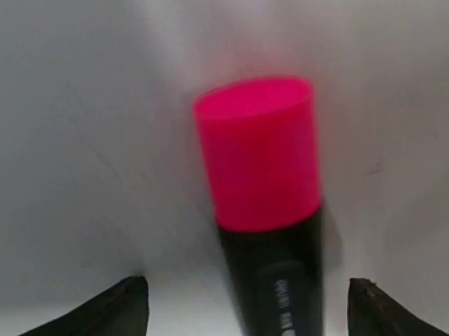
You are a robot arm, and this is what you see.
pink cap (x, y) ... (265,224)
